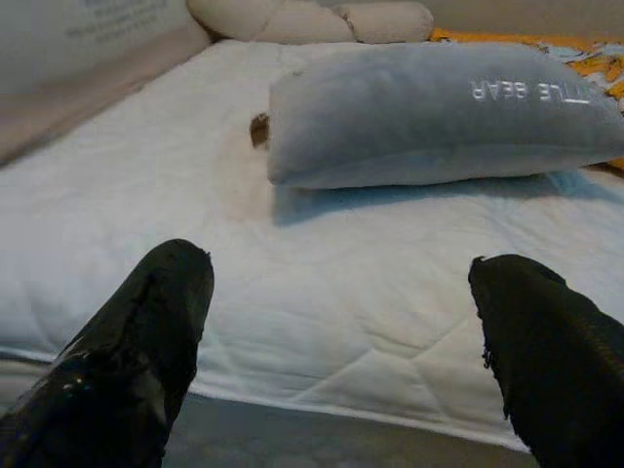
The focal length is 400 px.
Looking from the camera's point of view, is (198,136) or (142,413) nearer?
(142,413)

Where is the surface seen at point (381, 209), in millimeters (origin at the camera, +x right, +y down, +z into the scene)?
(83, -25, 454)

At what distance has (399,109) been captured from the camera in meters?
0.405

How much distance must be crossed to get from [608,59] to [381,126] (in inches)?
34.21

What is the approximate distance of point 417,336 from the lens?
335 mm

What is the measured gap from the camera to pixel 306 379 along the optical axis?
33.1cm

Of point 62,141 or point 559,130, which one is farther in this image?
point 62,141

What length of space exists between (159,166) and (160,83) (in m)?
0.411

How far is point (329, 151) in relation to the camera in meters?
0.406

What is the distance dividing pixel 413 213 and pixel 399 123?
10.3cm

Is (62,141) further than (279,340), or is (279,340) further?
(62,141)

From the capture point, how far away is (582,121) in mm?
411

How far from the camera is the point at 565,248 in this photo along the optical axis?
39.4cm

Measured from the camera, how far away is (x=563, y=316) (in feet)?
0.230

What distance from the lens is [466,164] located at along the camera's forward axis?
1.436 feet

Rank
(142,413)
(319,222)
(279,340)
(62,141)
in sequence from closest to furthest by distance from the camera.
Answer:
(142,413), (279,340), (319,222), (62,141)

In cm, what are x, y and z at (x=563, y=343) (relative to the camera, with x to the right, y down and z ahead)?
(4.4, 1.9, 6.8)

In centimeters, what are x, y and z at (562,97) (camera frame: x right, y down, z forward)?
(26.7, -14.1, 41.3)

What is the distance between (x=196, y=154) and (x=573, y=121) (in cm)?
47.0

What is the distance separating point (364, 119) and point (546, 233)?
0.227 meters

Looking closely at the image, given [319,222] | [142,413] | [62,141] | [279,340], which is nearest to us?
[142,413]

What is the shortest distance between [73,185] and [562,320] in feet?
1.825

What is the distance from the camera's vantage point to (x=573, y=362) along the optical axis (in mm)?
65
